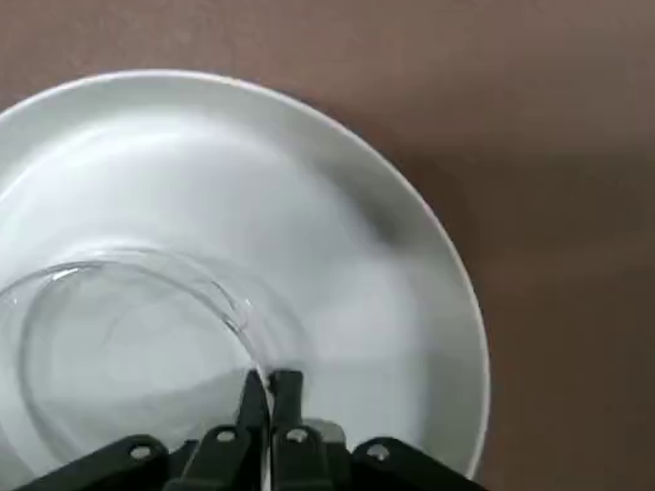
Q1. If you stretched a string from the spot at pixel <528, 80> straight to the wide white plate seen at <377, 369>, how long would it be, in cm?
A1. 9.4 cm.

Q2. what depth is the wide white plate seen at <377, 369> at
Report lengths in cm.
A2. 15.0 cm.

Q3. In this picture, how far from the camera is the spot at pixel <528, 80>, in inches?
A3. 5.5 in.

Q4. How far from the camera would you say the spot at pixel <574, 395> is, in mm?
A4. 161 mm.

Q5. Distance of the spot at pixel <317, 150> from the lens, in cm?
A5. 13.5 cm.

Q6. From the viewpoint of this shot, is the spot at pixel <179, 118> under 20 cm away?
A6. Yes.

